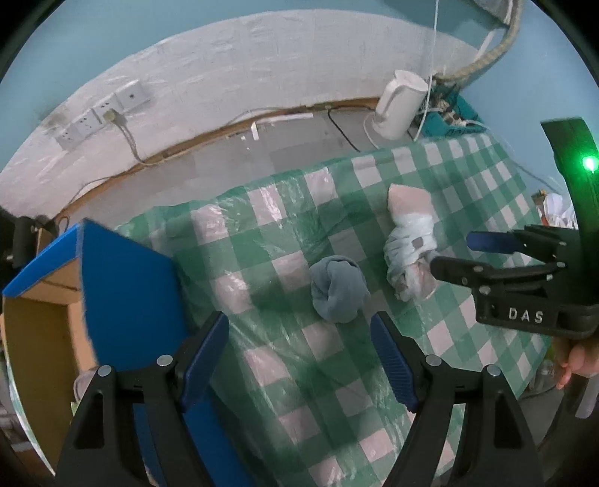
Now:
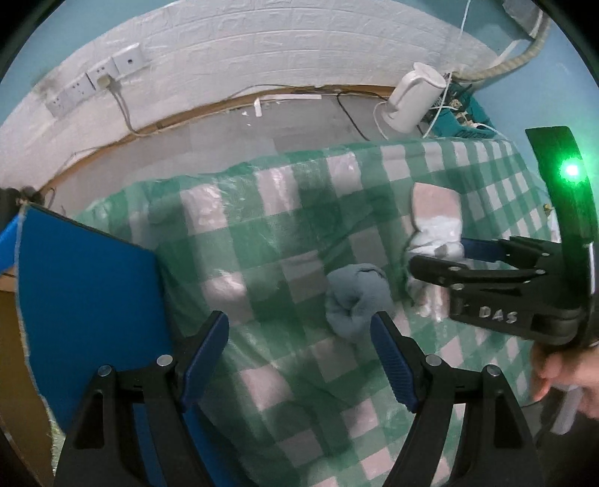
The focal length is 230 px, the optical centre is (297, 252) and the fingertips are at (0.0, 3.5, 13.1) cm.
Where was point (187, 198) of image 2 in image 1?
[195, 216]
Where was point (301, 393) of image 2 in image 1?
[295, 371]
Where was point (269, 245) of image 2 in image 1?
[262, 249]
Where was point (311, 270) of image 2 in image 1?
[298, 266]
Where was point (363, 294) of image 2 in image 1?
[333, 278]
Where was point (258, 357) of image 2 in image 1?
[258, 339]
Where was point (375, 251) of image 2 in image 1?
[352, 247]
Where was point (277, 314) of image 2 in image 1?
[271, 303]
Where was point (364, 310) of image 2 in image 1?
[335, 290]
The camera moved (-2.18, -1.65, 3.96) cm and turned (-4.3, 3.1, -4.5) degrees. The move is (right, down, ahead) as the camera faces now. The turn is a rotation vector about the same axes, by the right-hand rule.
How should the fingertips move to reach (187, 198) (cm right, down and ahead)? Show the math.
Same point in image 1: (195, 216)
Lens distortion: too large to triangulate
Estimated depth ≈ 15.0 cm
Right of the camera ≈ -8.1 cm
Down from the camera ≈ -3.9 cm
From the fingertips = (right, down, depth) - fingertips = (-8.1, -3.9, 15.0) - (0.0, 3.5, 13.1) = (-8.1, -7.4, 1.9) cm
If I closed now, would that point be between the fingertips? no
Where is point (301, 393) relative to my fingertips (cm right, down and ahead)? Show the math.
Same point in image 1: (295, 371)
Lens distortion: too large to triangulate
Estimated depth ≈ 14.9 cm
Right of the camera ≈ 0.3 cm
Down from the camera ≈ 10.6 cm
From the fingertips = (right, down, depth) - fingertips = (0.3, 10.6, 14.9) - (0.0, 3.5, 13.1) = (0.3, 7.1, 1.8) cm
If I closed now, would that point be between the fingertips? no
